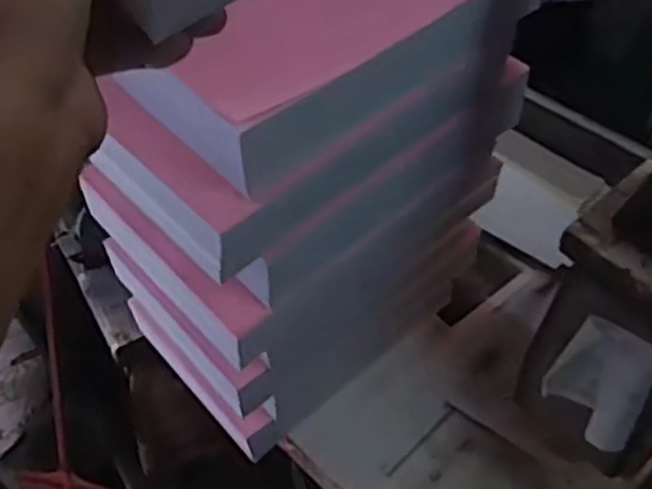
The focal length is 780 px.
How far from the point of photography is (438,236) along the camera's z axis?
2.379 feet

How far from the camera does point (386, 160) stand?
22.76 inches

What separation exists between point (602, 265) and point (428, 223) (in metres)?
0.176

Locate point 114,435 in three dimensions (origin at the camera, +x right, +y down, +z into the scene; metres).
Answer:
(-0.408, 0.364, 1.493)

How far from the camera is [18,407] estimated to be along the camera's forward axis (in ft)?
5.324

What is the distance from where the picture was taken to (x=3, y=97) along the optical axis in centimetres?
22.8

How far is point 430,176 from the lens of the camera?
63.0cm

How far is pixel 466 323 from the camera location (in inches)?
34.01

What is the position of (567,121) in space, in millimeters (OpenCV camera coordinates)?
(283, -145, 916)

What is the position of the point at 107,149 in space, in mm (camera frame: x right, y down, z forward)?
(-150, -65, 528)

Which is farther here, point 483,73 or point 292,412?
point 292,412

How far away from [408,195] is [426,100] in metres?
0.099

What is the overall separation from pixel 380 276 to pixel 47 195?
0.464 metres

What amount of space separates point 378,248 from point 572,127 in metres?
0.384

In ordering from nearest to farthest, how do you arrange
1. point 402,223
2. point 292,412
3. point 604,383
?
point 604,383
point 402,223
point 292,412

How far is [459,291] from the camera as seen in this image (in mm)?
875

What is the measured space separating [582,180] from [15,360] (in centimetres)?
113.2

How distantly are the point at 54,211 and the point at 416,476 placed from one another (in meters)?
0.601

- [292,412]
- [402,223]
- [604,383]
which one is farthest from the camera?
[292,412]

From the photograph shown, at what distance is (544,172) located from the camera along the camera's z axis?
3.012ft

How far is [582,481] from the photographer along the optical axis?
0.725 meters
